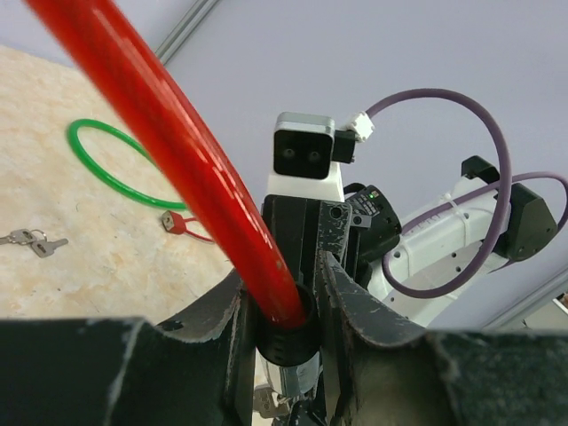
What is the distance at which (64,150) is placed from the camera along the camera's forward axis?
1.610 feet

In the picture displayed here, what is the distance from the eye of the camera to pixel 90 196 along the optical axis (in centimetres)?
46.4

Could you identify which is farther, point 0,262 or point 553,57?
point 553,57

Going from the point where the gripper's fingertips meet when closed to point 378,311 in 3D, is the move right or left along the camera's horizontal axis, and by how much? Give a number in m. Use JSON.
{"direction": "right", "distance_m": 0.021}

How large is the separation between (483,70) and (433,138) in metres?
0.168

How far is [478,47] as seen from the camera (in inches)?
28.39

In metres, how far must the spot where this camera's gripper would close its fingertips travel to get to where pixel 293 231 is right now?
0.078

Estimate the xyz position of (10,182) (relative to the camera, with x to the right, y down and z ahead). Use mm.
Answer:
(-306, -34, 376)

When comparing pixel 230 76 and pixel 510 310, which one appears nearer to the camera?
pixel 510 310

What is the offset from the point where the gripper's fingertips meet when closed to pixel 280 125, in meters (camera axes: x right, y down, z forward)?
(-0.006, -0.080, 0.091)

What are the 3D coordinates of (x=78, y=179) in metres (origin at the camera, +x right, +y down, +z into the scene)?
(-0.286, -0.046, 0.469)

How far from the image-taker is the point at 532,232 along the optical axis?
1.259 ft

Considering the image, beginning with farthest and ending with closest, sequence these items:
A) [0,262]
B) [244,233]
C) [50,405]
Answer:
[0,262], [244,233], [50,405]

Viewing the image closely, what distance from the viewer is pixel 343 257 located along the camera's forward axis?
0.753 ft

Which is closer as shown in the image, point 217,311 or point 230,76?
point 217,311

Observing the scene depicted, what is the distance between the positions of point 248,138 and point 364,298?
31.23 inches

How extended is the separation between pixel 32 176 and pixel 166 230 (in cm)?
19.2

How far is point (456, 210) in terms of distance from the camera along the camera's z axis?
1.233 ft

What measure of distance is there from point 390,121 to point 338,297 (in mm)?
753

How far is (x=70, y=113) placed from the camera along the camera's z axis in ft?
1.883

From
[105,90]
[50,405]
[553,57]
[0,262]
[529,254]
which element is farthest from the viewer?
[553,57]

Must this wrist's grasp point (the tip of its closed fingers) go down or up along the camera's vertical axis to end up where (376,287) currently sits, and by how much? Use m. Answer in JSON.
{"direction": "down", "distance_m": 0.057}

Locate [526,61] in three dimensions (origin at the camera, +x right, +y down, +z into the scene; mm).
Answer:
(491, -313, 706)

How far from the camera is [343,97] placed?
0.792 meters

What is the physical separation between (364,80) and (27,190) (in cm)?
66.7

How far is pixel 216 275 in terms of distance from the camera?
0.570m

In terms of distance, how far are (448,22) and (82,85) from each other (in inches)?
30.14
